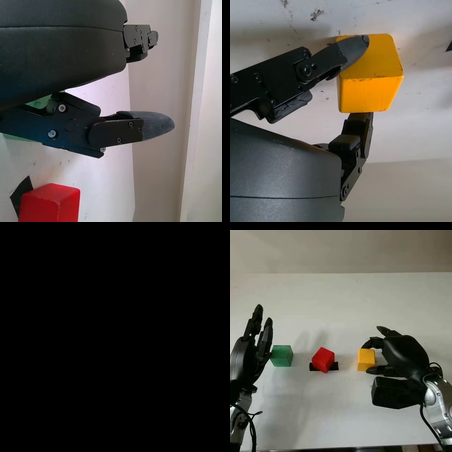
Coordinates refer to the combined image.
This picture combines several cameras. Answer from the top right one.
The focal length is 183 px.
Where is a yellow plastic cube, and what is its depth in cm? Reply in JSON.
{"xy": [371, 74], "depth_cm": 12.8}
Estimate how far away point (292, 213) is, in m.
0.070
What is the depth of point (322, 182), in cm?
8.4
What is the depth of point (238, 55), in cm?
16.9
